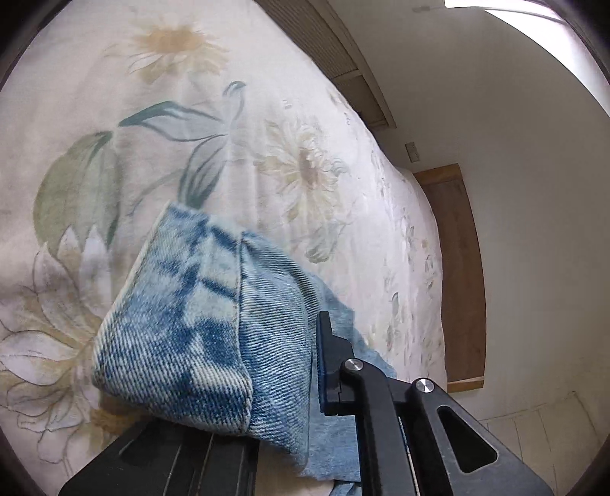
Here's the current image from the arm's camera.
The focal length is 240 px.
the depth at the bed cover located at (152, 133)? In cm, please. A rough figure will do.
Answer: ~9 centimeters
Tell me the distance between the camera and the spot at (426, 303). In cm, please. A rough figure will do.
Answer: ~105 centimeters
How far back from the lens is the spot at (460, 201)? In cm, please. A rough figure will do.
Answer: ~147 centimeters
